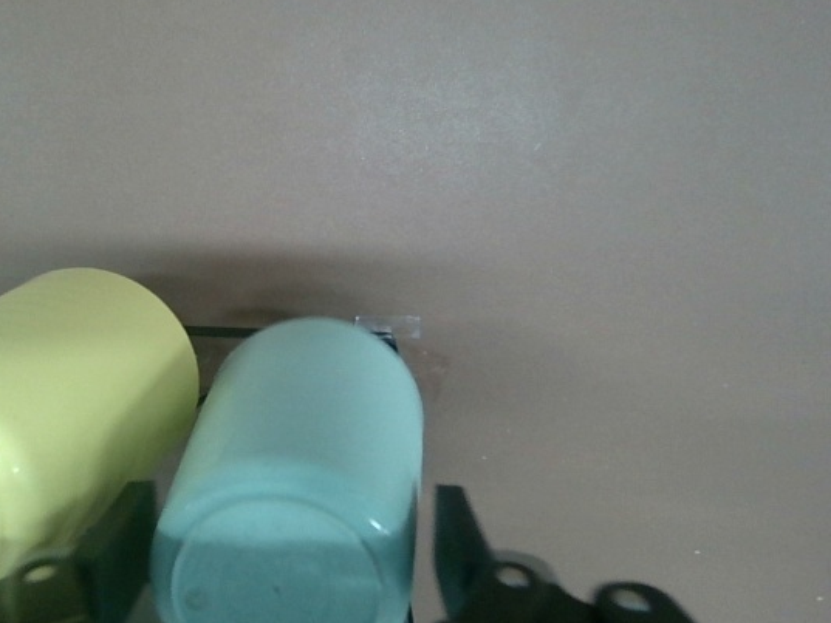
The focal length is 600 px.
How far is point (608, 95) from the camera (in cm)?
26.3
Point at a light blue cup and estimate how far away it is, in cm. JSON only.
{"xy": [285, 535], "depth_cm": 12.3}
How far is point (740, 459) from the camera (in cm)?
29.0
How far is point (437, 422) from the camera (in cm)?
28.8
